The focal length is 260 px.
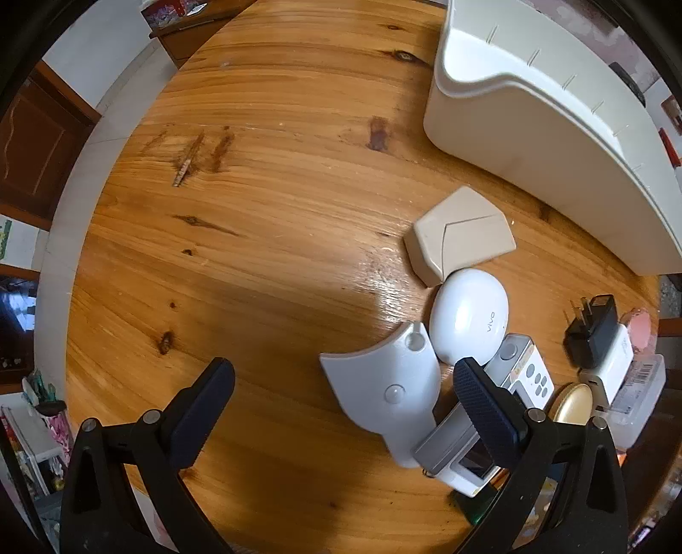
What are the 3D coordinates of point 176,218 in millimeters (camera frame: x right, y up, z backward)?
(-114, 46, -150)

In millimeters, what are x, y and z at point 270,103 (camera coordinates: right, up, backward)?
(-54, 138, -158)

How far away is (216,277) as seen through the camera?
146 millimetres

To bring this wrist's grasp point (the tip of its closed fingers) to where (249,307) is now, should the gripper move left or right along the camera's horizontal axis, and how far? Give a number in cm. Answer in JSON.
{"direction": "left", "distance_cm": 5.3}

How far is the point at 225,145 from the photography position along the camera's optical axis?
15.5cm

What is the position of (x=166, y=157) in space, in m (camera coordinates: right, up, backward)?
(-0.139, 0.101, -0.155)

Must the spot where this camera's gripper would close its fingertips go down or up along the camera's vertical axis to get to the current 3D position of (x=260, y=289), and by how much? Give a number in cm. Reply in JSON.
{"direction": "up", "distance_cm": 3.3}

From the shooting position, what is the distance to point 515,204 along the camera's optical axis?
15.0 cm

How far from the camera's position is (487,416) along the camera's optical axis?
72mm

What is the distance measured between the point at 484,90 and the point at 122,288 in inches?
9.82

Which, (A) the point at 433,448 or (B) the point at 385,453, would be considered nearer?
(A) the point at 433,448

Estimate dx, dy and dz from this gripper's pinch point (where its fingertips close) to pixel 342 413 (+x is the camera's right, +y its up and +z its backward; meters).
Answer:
(0.001, -0.039, -0.008)

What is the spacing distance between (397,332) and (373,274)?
0.117ft

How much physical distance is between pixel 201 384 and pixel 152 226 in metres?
0.134

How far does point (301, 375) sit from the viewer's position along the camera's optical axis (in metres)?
0.140

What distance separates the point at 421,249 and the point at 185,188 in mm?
160

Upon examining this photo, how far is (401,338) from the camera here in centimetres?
12.5

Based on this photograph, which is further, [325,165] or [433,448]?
[325,165]

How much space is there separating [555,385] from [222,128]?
0.316 m

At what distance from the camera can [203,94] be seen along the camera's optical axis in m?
0.162

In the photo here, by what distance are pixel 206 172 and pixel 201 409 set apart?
15.2 centimetres

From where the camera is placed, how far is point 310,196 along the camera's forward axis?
0.493 ft

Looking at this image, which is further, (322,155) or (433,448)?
(322,155)

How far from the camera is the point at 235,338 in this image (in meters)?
0.142

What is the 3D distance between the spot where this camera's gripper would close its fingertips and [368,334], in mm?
21
